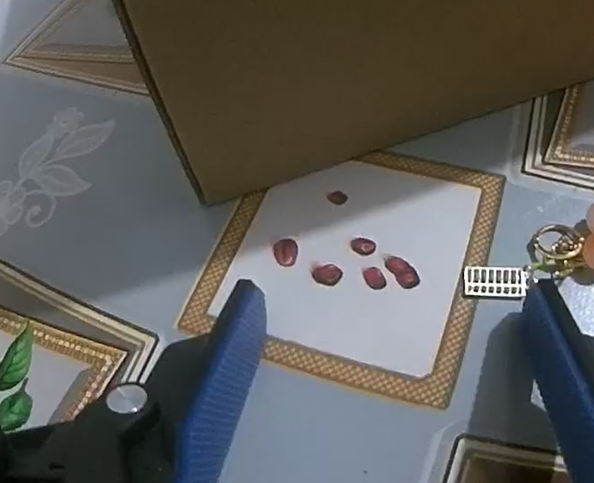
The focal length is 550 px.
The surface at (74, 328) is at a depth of 14 cm.
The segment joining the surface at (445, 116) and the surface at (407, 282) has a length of 5 cm.
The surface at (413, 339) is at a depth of 12 cm.
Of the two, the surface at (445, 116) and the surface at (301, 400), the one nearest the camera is the surface at (301, 400).
